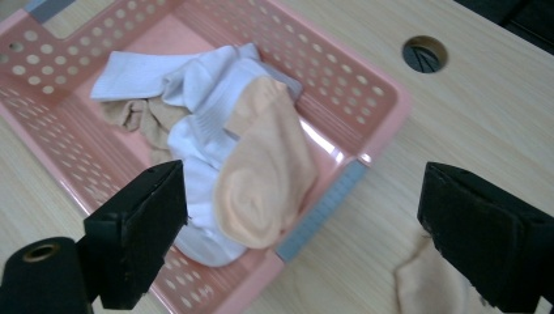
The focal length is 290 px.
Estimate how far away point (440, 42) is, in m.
0.311
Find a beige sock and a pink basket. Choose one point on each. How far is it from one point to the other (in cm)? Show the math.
Beige sock: pixel (268, 173), depth: about 23.8 cm
Pink basket: pixel (353, 107), depth: about 25.4 cm
Gap across the image: about 9.5 cm
Depth gap = 25.4 - 23.8 = 1.6 cm
Straight-line distance = sqrt(gap across the image^2 + depth gap^2) = sqrt(9.5^2 + 1.6^2) = 9.6 cm
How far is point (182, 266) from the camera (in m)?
0.217
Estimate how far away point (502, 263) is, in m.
0.063
